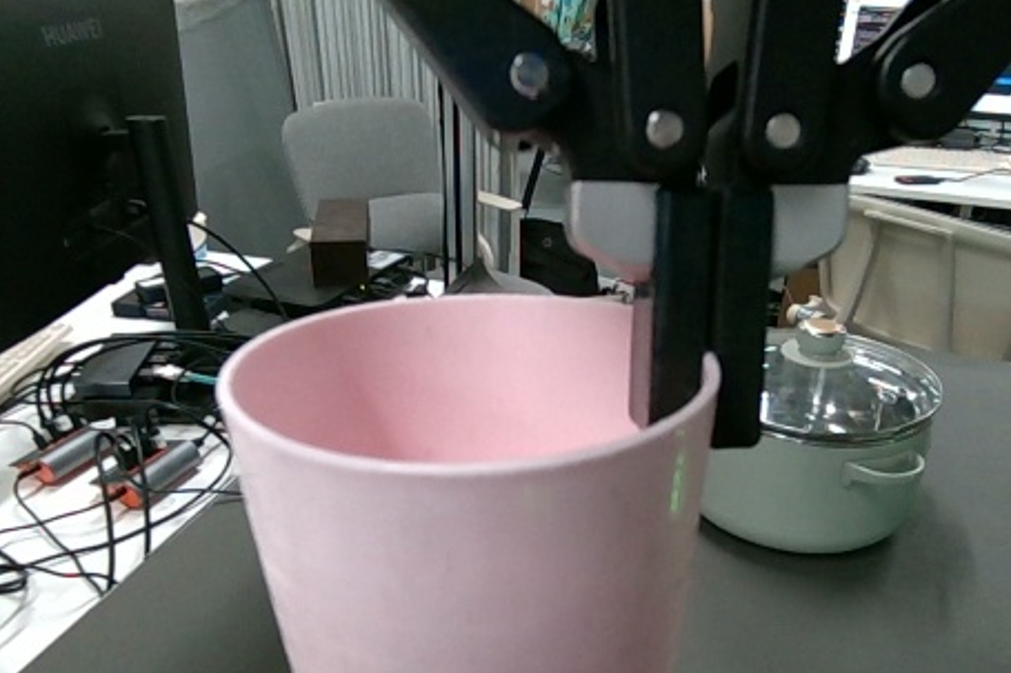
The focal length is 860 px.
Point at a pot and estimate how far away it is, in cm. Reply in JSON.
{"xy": [832, 478], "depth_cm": 75.0}
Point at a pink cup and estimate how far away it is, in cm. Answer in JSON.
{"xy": [476, 534], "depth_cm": 8.8}
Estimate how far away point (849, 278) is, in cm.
159.6
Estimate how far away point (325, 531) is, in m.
0.09
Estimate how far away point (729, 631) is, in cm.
73.1
